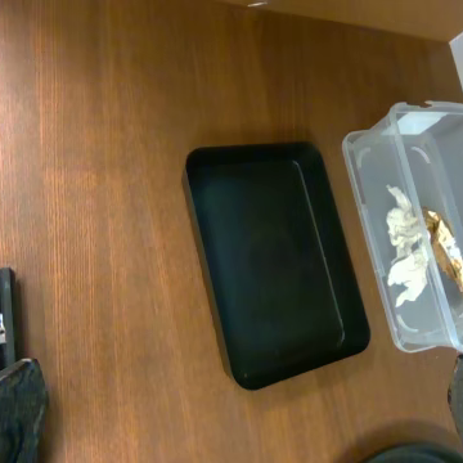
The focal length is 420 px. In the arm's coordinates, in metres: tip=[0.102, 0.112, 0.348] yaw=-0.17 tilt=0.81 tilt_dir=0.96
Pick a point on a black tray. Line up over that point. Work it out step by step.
Black tray: at (281, 281)
Going straight down, the gripper lands at: (102, 347)
Offset right in the picture ≈ 0.204 m
Offset up in the picture ≈ 0.081 m
Picture right, in the arm's axes = (cos(yaw), sin(yaw)) = (cos(-0.17), sin(-0.17)) = (0.986, -0.169)
Picture up, in the arm's axes = (-sin(yaw), cos(yaw)) = (0.169, 0.986)
Move = offset right × picture right + offset up × picture up = 0.204 × (0.986, -0.169) + 0.081 × (0.169, 0.986) = (0.215, 0.045) m
Goal = tip + move = (0.102, 0.112) + (0.215, 0.045) = (0.317, 0.157) m
Length of the move = √(0.215² + 0.045²) = 0.220 m
Lined up already (within 0.02 m)? 0.220 ≥ 0.02, so no
